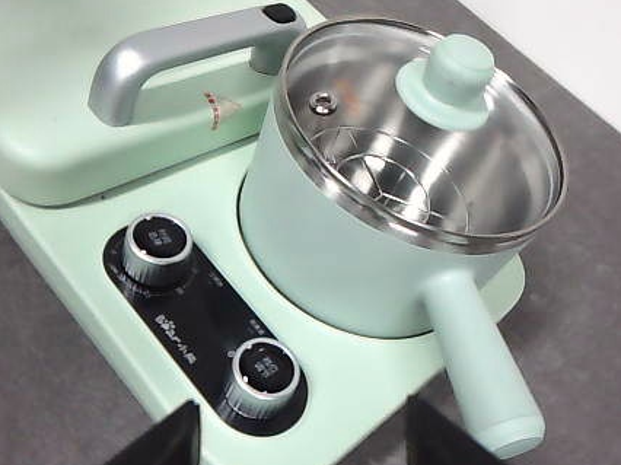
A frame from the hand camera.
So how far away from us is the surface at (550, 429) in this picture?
It's roughly 43.0 centimetres from the lens.

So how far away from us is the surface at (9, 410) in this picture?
It's roughly 32.9 centimetres from the lens.

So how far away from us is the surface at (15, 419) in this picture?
It's roughly 32.7 centimetres from the lens.

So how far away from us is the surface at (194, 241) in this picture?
It's roughly 35.9 centimetres from the lens.

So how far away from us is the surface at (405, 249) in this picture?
It's roughly 29.9 centimetres from the lens.

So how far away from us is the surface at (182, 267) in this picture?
It's roughly 33.1 centimetres from the lens.

